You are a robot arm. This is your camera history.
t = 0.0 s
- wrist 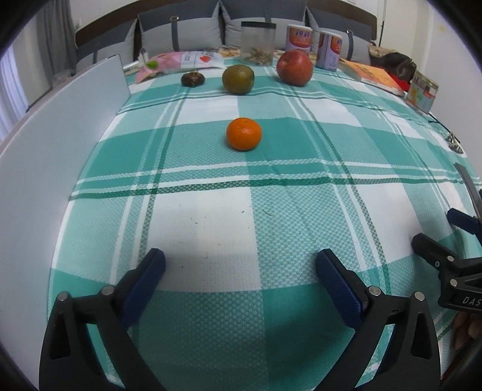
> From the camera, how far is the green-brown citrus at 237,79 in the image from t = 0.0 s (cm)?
around 22.1 centimeters
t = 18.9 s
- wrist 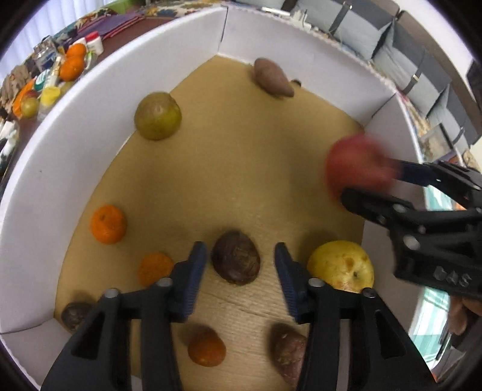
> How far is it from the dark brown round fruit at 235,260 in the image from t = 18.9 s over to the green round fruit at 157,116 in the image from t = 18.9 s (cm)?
around 13.9 centimeters
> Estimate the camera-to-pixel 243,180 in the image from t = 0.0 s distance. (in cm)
around 14.6 centimeters
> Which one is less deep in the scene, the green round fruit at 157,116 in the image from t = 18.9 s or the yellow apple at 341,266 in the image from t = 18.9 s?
the yellow apple
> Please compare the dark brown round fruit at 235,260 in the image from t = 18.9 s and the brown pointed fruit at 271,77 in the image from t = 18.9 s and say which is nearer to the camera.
the dark brown round fruit
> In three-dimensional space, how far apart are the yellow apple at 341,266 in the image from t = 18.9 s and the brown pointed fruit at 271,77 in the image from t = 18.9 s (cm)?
around 23.4 centimeters
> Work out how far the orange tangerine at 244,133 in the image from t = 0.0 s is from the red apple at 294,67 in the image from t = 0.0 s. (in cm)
around 19.9 centimeters
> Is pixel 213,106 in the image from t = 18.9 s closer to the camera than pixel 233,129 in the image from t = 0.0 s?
nope
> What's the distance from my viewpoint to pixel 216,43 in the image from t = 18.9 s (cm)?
around 21.8 centimeters
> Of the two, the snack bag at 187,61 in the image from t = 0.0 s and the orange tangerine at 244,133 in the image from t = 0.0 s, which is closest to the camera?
the orange tangerine
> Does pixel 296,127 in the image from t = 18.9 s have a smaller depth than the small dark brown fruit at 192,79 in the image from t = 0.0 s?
yep
